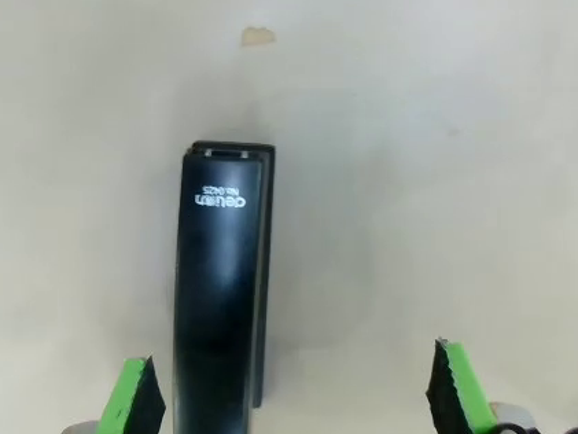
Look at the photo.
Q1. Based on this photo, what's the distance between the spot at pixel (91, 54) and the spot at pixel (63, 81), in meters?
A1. 0.017 m.

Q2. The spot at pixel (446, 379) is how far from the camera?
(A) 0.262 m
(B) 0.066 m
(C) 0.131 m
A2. C

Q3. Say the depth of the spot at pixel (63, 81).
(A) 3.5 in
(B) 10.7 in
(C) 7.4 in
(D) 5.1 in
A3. C

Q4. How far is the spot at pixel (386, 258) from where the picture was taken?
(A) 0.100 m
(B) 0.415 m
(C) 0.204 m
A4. C

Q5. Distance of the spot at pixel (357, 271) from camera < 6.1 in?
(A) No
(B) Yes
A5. A

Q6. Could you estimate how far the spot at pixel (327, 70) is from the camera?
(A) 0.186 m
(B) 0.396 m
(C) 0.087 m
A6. A

